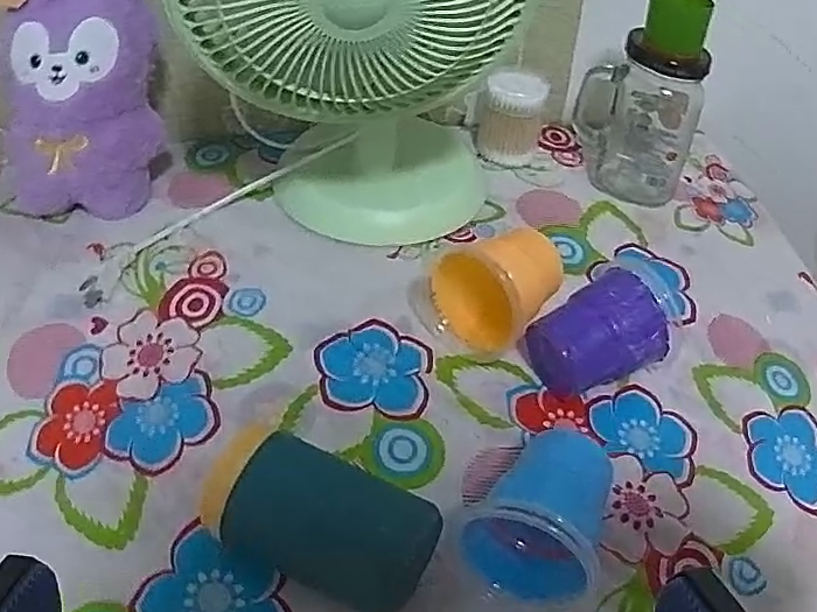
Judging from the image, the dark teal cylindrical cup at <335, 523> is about 101mm long.
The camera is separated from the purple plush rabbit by 491mm.
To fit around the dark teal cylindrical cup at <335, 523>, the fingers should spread 66mm.
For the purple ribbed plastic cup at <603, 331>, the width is 60mm.
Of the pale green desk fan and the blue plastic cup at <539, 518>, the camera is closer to the blue plastic cup.
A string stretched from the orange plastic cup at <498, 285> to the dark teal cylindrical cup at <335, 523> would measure 195mm.
